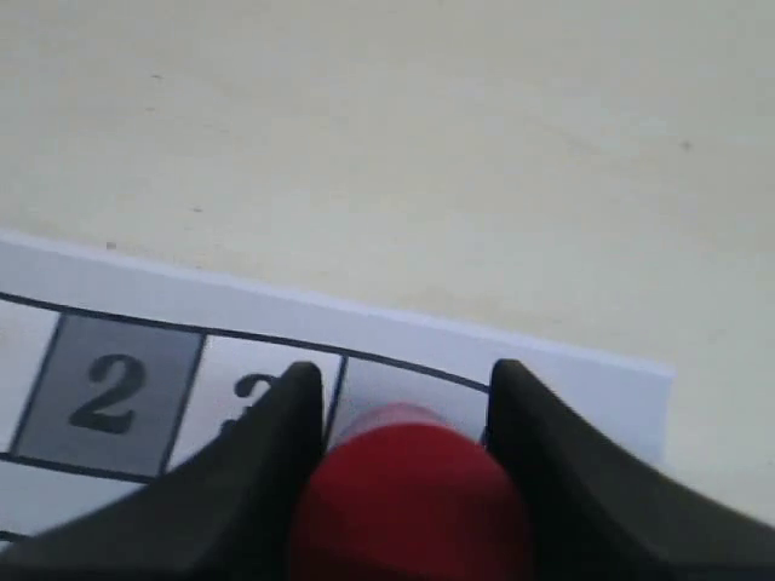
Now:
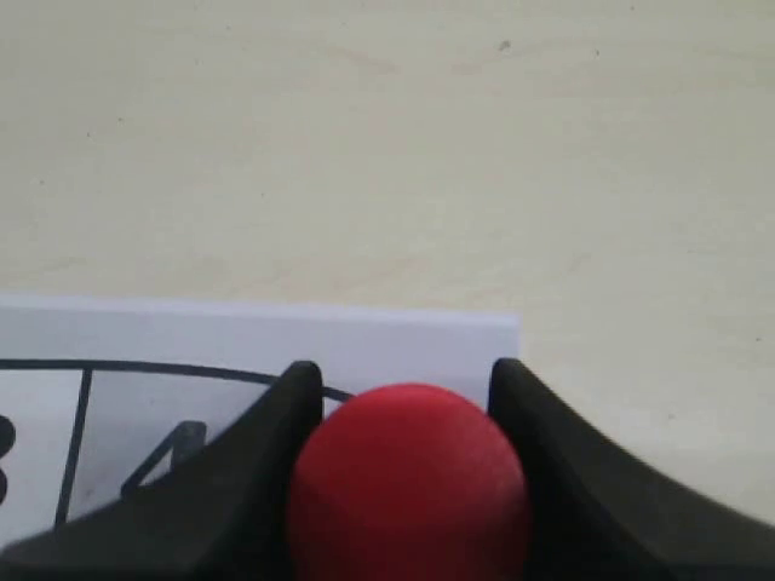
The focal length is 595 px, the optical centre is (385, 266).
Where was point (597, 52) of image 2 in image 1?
[755, 160]
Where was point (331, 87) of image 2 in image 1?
[537, 157]
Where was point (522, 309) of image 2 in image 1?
[670, 364]
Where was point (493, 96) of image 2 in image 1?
[667, 185]
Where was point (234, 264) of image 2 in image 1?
[453, 292]
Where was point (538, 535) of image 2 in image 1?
on the gripper
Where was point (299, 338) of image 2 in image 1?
[500, 358]
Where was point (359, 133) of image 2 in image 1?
[556, 200]
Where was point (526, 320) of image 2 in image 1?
[672, 373]
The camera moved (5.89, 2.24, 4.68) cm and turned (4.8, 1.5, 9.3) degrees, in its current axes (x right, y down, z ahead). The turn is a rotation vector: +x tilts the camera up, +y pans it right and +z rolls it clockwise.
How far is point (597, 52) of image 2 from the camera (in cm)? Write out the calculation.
In image 1: (755, 160)
Lens distortion: small
With the camera's turn undone = (755, 160) rotated by (-4.8, -1.5, -9.3) degrees = (711, 157)
Disparity in x = 711 - 597 = 114 px
Pixels from centre = 711 - 385 = 326 px
Depth = (focal length * move right - pixels from centre * move ahead) / disparity = (595 * 5.89 - 326 * 4.68) / 114 = (3504.55 - 1525.68) / 114 = 1978.87 / 114 = 17.4 cm
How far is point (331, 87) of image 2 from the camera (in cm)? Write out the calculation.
In image 1: (537, 157)
Lens distortion: small
With the camera's turn undone = (537, 157) rotated by (-4.8, -1.5, -9.3) degrees = (503, 187)
Disparity in x = 503 - 331 = 172 px
Pixels from centre = 503 - 385 = 118 px
Depth = (focal length * move right - pixels from centre * move ahead) / disparity = (595 * 5.89 - 118 * 4.68) / 172 = (3504.55 - 552.24) / 172 = 2952.31 / 172 = 17.2 cm
